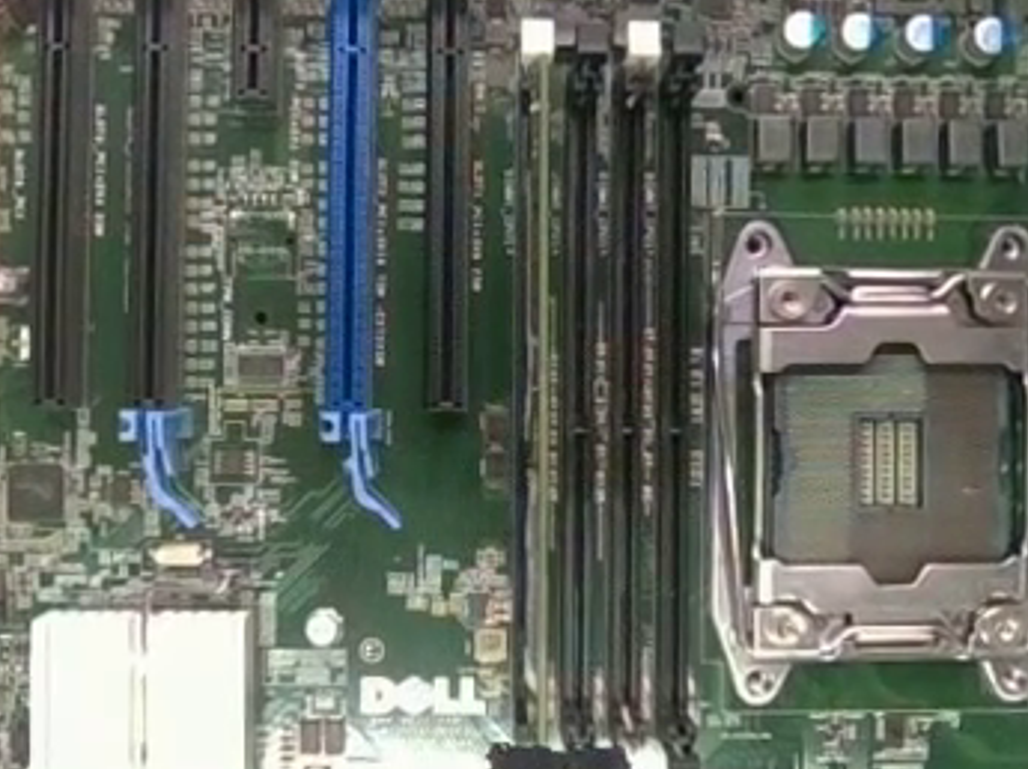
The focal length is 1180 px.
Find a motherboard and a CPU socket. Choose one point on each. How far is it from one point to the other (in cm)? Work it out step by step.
Motherboard: at (546, 269), depth ≈ 25.4 cm
CPU socket: at (889, 493), depth ≈ 25.3 cm
Offset across the image ≈ 8.8 cm
Depth offset = 25.4 - 25.3 = 0.1 cm
Straight-line distance = √(offset across the image² + depth offset²) = √(8.8² + 0.1²) = 8.8 cm
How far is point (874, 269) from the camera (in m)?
0.257
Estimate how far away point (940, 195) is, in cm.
25.8
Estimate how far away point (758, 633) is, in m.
0.251
